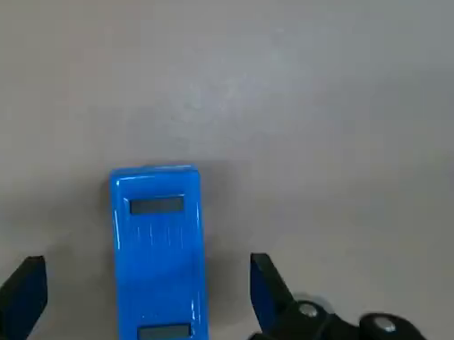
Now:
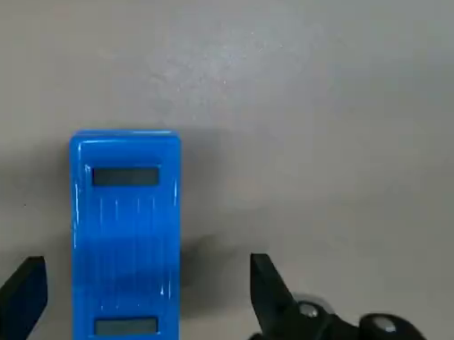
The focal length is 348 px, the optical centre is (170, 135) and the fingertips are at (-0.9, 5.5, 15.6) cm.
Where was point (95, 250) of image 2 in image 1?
[134, 268]
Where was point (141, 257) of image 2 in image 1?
[173, 272]
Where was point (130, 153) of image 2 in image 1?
[159, 186]
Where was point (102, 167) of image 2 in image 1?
[137, 199]
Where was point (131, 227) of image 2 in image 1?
[163, 247]
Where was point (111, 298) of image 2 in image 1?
[150, 308]
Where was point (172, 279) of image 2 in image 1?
[199, 290]
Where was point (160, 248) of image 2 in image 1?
[188, 264]
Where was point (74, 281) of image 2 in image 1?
[119, 295]
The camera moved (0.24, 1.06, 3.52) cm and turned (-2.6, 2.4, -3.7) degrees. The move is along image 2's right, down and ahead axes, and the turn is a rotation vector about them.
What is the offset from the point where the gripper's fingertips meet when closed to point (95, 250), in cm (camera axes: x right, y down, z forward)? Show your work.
Same point in image 1: (134, 268)
Lens distortion: small
With the camera's turn undone = (134, 268) rotated by (2.6, -2.4, 3.7) degrees = (112, 248)
Disparity in x = 112 − 95 = 17 px
Pixels from centre = 112 − 170 = -58 px
Depth = (focal length × move right − pixels from centre × move ahead) / disparity = (348 × 0.24 − (-58) × 3.52) / 17 = (83.52 − (-204.16)) / 17 = 287.68 / 17 = 16.9 cm
Right of the camera = (x − centre x) × depth / focal length = (95 − 170) × 16.9 / 348 = -3.6 cm
Down from the camera = (y − centre y) × depth / focal length = (250 − 135) × 16.9 / 348 = 5.6 cm
From the fingertips = (right, down, depth) − fingertips = (-3.6, 5.6, 16.9) − (-0.9, 5.5, 15.6) = (-2.7, 0.1, 1.3) cm
Between the fingers? maybe
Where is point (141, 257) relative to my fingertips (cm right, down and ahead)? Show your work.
Same point in image 1: (173, 272)
Lens distortion: small
With the camera's turn undone = (173, 272) rotated by (2.6, -2.4, 3.7) degrees = (150, 254)
Disparity in x = 150 − 141 = 9 px, too small to triangulate
Depth by eye ≈ 16.2 cm
Right of the camera = (x − centre x) × depth / focal length = (141 − 170) × 16.2 / 348 = -1.3 cm
Down from the camera = (y − centre y) × depth / focal length = (257 − 135) × 16.2 / 348 = 5.7 cm
From the fingertips = (right, down, depth) − fingertips = (-1.3, 5.7, 16.2) − (-0.9, 5.5, 15.6) = (-0.4, 0.2, 0.6) cm
Between the fingers? maybe
